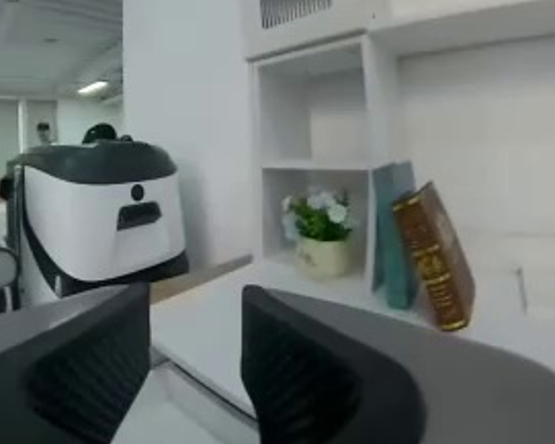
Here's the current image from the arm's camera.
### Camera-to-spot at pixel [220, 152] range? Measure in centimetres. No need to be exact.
~110 centimeters

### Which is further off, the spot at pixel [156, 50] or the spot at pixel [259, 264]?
The spot at pixel [156, 50]

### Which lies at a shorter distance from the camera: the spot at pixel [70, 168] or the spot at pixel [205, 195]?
The spot at pixel [70, 168]

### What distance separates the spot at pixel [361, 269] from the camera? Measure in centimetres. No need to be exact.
~69 centimeters

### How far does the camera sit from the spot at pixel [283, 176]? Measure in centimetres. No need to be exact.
~79 centimeters

